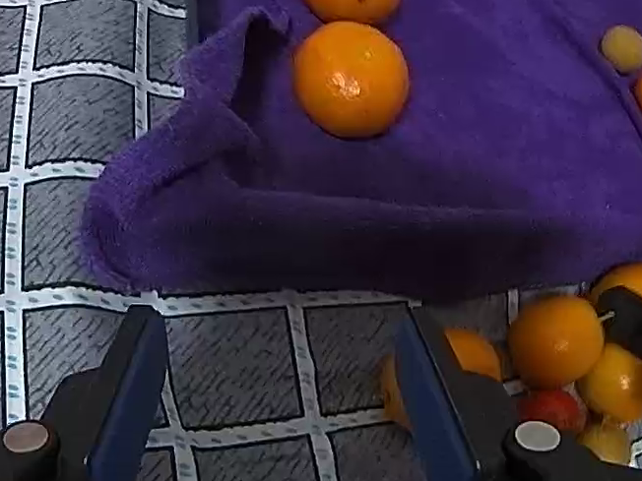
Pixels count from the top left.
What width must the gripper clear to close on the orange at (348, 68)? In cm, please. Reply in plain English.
The orange at (348, 68) measures 4.0 cm across.
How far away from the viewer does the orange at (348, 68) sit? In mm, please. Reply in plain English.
The camera is separated from the orange at (348, 68) by 195 mm.
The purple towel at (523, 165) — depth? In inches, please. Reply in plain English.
Along the camera's viewing axis, the purple towel at (523, 165) is 9.4 in out.
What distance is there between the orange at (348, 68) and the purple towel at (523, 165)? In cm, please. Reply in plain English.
distance from the orange at (348, 68) to the purple towel at (523, 165) is roughly 9.5 cm
